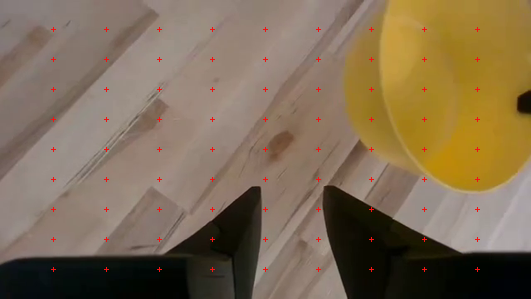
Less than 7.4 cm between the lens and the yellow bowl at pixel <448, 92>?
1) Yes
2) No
2) No
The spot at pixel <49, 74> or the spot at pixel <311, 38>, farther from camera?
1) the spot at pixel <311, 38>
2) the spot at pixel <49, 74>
1) the spot at pixel <311, 38>
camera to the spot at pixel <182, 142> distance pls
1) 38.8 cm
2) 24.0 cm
2) 24.0 cm
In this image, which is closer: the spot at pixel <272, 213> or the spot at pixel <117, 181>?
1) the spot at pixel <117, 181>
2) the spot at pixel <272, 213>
1) the spot at pixel <117, 181>
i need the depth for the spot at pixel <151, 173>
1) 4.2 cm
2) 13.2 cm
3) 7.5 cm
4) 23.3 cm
4) 23.3 cm
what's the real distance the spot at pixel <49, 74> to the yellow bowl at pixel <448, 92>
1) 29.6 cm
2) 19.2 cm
1) 29.6 cm
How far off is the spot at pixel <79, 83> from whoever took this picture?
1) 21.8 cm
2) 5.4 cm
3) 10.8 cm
1) 21.8 cm
